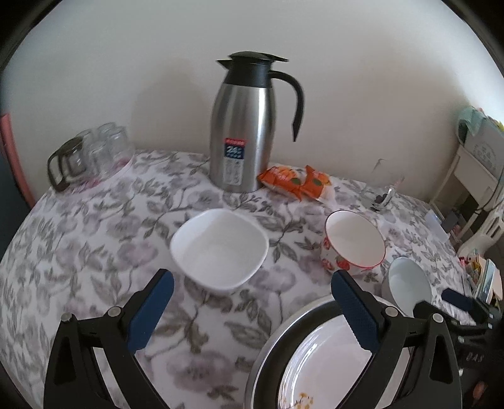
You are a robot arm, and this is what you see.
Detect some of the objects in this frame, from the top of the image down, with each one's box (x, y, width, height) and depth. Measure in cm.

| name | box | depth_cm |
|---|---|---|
| stainless steel thermos jug | [210, 51, 94, 141] | 29.7 |
| clear glass cup | [97, 122, 20, 17] | 37.5 |
| clear glass cup | [105, 126, 30, 40] | 39.5 |
| clear glass cup | [86, 140, 27, 38] | 33.6 |
| clear glass cup | [359, 159, 45, 52] | 35.1 |
| orange snack packet | [300, 165, 34, 37] | 37.8 |
| orange snack packet | [258, 166, 44, 35] | 37.9 |
| white bowl | [170, 209, 99, 83] | 28.4 |
| white bowl with red rim | [321, 210, 65, 65] | 32.1 |
| round metal tray | [244, 295, 98, 114] | 12.4 |

